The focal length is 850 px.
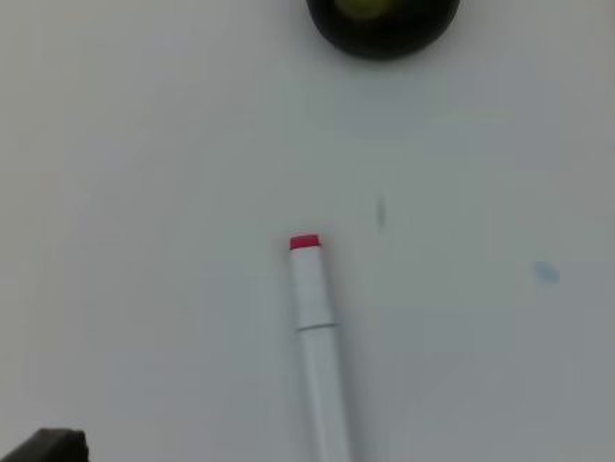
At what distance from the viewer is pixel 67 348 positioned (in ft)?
0.958

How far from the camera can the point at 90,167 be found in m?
0.307

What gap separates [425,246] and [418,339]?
0.110 feet

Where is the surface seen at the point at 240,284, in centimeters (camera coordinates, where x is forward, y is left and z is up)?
(29.9, 2.3, -1.9)

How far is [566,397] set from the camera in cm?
29.3

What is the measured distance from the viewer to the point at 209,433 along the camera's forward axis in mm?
287

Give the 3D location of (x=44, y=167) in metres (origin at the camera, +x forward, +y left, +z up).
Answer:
(0.307, 0.092, 0.022)

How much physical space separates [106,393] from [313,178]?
103mm

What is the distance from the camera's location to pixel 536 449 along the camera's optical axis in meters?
0.289

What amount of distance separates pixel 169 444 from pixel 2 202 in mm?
102

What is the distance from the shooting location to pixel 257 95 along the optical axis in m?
0.316

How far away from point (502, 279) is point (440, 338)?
0.031 meters

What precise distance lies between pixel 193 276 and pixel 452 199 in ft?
0.316

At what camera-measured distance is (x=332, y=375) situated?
292 millimetres

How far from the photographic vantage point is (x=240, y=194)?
0.307 m

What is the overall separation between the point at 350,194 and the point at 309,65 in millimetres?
52

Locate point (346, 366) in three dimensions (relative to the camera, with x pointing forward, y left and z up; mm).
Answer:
(294, -13, -47)

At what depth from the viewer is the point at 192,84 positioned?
317mm
